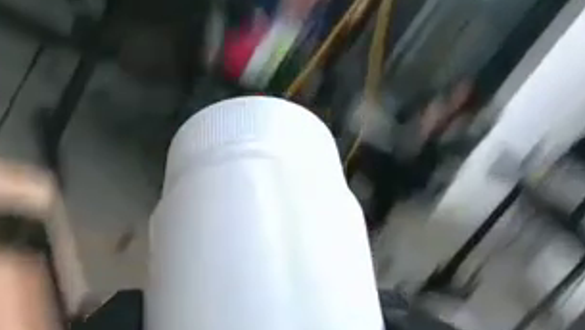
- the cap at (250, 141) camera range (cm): 10
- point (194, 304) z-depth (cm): 8
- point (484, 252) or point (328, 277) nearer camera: point (328, 277)
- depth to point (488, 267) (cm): 371
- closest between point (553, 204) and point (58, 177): point (58, 177)
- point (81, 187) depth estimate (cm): 268
